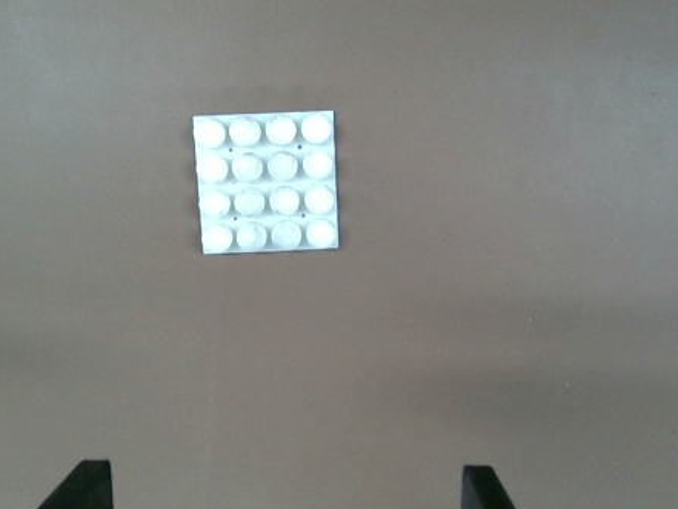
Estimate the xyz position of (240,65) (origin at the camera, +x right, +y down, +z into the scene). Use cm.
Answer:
(-9.0, -17.2, 54.1)

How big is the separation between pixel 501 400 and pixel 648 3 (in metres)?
0.40

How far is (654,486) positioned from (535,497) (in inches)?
4.94

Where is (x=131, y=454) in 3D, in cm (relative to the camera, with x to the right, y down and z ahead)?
(-21.0, 20.3, 59.6)

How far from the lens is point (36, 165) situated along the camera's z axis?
548mm

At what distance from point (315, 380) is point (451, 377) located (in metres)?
0.14

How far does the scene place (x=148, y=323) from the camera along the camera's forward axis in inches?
22.65

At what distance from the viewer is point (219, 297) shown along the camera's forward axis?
574 millimetres

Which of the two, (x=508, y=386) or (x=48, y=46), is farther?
(x=508, y=386)

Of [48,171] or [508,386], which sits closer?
[48,171]

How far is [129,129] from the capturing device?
546 mm

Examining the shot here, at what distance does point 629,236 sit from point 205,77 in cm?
42.9

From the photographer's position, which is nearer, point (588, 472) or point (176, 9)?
point (176, 9)

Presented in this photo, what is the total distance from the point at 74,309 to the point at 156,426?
0.14 m

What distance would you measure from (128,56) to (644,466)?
0.65m

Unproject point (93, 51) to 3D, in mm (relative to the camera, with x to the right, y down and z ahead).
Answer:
(-222, -183, 534)

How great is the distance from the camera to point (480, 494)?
0.424ft

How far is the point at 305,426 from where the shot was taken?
1.959 feet

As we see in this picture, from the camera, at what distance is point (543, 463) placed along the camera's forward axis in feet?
2.01

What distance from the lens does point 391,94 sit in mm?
549

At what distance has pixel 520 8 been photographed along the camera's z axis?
0.54 m
